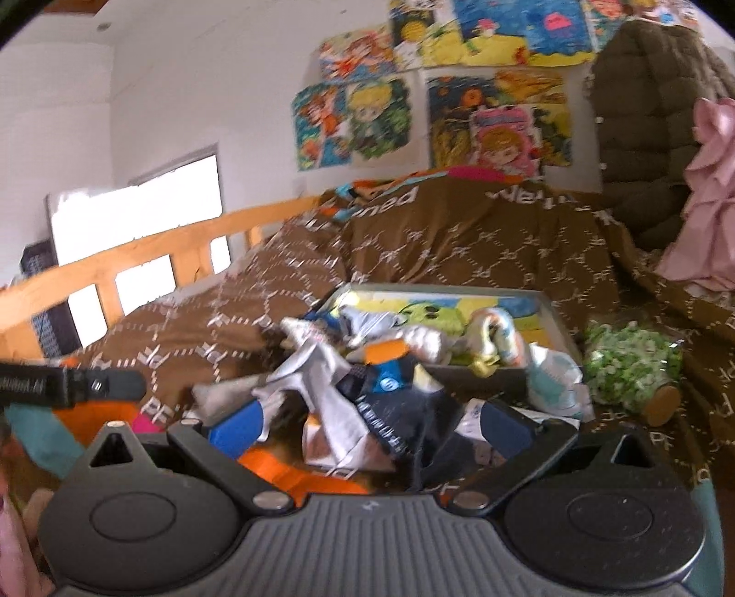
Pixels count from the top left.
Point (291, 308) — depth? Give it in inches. Approximately 20.1 inches.
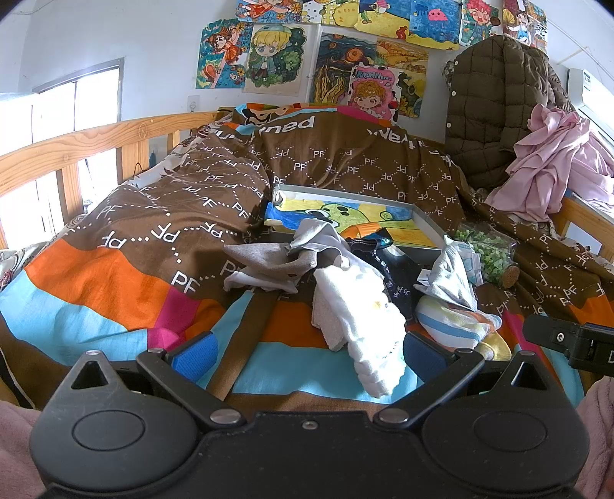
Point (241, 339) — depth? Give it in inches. Approximately 10.2 inches.
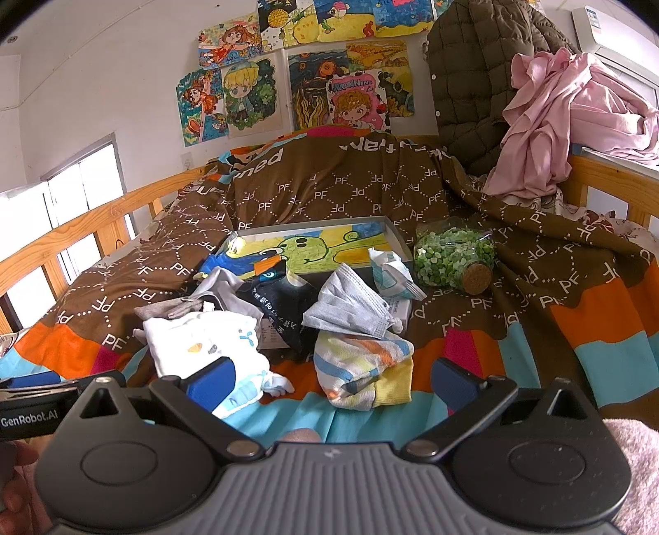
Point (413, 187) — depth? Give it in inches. Approximately 28.3 inches.
